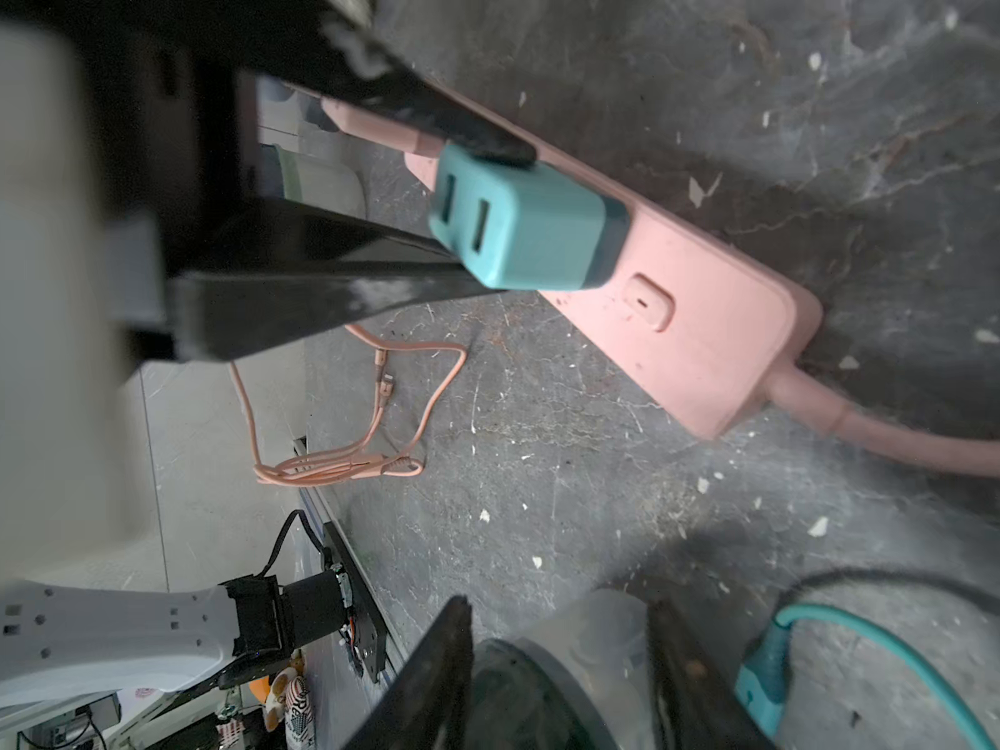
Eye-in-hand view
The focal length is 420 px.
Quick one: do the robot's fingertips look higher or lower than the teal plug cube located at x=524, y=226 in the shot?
Lower

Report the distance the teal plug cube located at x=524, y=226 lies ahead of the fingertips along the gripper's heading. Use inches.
1.8 inches

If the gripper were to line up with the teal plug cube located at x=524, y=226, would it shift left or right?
Left

